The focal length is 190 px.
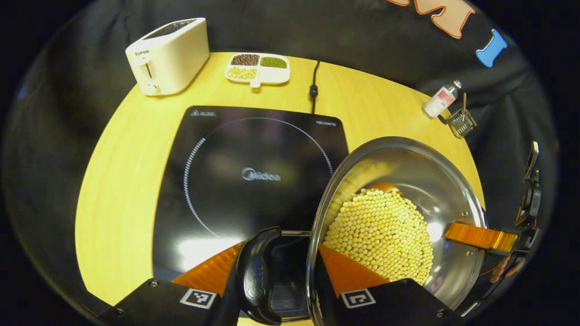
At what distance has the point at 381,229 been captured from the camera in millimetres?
171

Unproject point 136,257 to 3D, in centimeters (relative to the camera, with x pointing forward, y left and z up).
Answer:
(16.7, 22.3, -15.7)

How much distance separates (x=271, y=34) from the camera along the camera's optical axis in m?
0.40

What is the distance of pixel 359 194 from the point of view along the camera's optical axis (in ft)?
0.63

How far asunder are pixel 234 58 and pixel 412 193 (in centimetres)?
50.3

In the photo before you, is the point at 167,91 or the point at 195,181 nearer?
the point at 195,181

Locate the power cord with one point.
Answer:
(313, 87)

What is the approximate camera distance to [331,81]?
0.44m

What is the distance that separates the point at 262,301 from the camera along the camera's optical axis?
0.251 feet

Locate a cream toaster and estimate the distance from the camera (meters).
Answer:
[168, 55], 0.231 meters

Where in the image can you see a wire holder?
(461, 122)

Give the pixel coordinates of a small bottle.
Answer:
(440, 100)

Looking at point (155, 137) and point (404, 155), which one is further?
point (155, 137)

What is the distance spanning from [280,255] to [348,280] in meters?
0.11

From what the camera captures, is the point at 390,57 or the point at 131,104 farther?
the point at 390,57

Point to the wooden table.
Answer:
(121, 187)

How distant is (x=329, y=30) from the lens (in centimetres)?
37.0

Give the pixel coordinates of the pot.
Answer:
[431,187]

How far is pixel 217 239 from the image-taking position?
183 mm

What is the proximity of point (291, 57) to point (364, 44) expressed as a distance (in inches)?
8.74

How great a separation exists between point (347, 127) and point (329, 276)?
0.34m

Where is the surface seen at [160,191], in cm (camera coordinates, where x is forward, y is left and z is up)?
(19.5, 16.4, -4.1)

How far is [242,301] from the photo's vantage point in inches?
2.76
